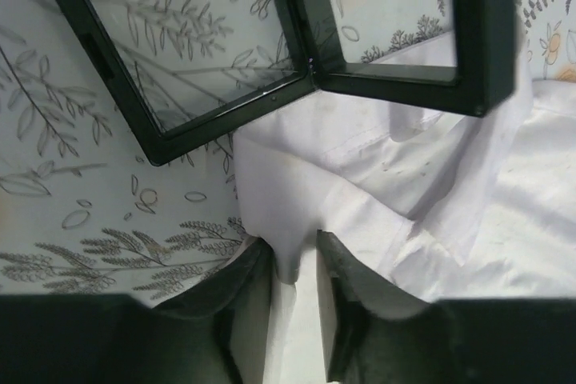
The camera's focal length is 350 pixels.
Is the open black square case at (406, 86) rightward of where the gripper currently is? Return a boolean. true
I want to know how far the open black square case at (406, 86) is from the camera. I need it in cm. ~8.2cm
